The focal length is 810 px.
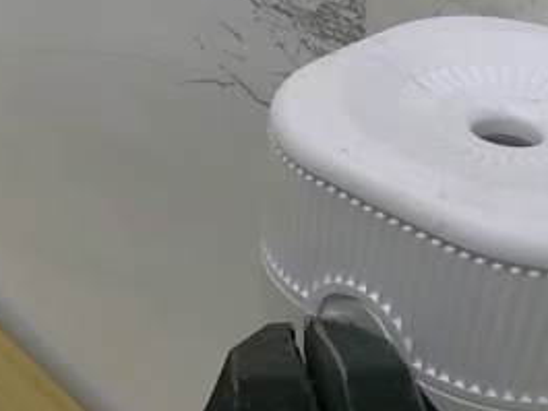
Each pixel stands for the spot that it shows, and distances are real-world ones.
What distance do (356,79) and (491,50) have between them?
0.023 metres

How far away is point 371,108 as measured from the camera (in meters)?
0.106

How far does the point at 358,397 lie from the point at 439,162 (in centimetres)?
3.4

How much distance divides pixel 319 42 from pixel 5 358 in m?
0.272

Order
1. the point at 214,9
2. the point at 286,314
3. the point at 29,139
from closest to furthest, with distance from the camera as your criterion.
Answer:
the point at 286,314, the point at 214,9, the point at 29,139

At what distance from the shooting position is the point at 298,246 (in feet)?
0.333

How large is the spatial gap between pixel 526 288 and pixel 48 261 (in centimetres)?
31.0

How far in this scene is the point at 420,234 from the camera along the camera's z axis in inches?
3.49

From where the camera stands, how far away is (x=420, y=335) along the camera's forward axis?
9.2 centimetres

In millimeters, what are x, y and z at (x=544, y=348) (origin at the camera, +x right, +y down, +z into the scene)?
(29, 16, 90)

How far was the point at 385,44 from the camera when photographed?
0.124 meters

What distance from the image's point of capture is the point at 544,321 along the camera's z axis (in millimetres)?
88

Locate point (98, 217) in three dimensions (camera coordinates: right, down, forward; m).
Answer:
(-0.069, 0.005, 0.318)

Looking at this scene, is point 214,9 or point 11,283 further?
point 11,283

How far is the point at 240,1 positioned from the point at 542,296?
0.150 metres

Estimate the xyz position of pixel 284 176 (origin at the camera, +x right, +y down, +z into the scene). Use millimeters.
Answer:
(1, -3, 103)

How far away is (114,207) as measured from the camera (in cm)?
30.4

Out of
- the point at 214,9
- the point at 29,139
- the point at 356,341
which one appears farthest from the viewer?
the point at 29,139

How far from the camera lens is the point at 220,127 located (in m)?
0.241

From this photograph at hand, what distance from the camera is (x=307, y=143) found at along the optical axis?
0.099m

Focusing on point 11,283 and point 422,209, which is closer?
point 422,209

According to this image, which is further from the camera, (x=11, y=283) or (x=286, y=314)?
(x=11, y=283)

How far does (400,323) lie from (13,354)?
35.3 centimetres
